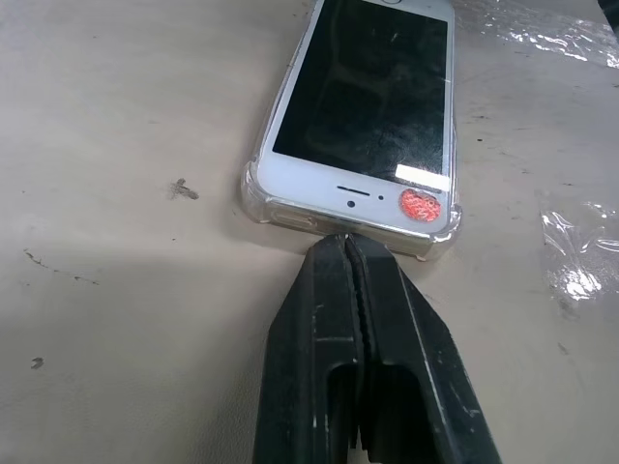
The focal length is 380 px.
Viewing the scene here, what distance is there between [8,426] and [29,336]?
17 mm

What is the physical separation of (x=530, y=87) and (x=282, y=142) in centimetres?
11.3

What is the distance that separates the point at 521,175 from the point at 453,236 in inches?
1.76

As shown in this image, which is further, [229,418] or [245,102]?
[245,102]

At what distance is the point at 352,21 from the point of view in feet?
0.46

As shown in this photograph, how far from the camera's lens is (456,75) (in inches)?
5.94

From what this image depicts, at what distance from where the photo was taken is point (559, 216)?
116 mm

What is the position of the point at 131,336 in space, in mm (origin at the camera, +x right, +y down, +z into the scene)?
(-38, 22, 80)

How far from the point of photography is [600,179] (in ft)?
0.42

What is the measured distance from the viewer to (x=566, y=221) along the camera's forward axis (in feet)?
0.38

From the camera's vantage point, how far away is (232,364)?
0.08m

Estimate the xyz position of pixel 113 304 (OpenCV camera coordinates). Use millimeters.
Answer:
(-43, 16, 84)

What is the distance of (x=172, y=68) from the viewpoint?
12.9 centimetres

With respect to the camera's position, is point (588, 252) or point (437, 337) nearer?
point (437, 337)

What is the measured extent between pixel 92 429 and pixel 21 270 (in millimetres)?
40

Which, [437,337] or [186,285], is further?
[186,285]

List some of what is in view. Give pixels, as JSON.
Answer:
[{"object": "clear plastic phone case", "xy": [252, 196]}]

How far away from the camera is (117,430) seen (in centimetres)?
7.1
